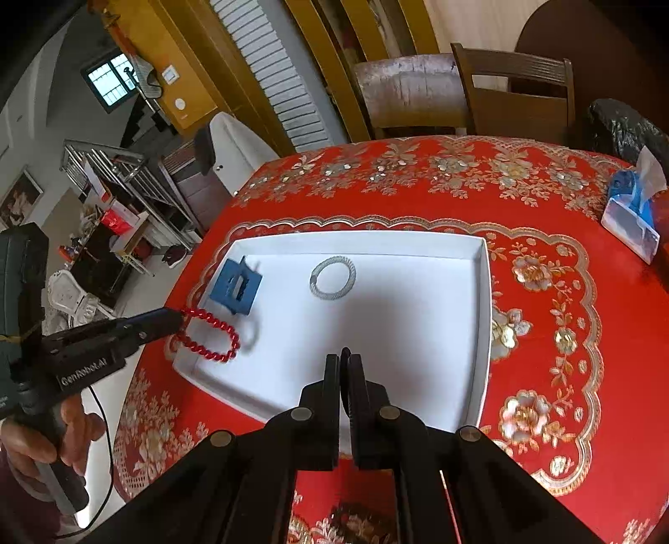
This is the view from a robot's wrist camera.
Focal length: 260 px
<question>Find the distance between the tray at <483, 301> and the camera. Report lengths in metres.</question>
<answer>0.210 metres</answer>
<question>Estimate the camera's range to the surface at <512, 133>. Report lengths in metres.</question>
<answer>0.526 metres</answer>
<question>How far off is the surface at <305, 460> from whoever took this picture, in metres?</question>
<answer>0.067 metres</answer>
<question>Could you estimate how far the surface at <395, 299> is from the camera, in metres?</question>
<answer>0.256 metres</answer>
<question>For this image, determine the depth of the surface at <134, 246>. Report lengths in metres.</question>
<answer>1.935 metres</answer>
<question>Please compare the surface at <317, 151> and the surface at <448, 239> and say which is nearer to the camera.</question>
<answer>The surface at <448, 239></answer>
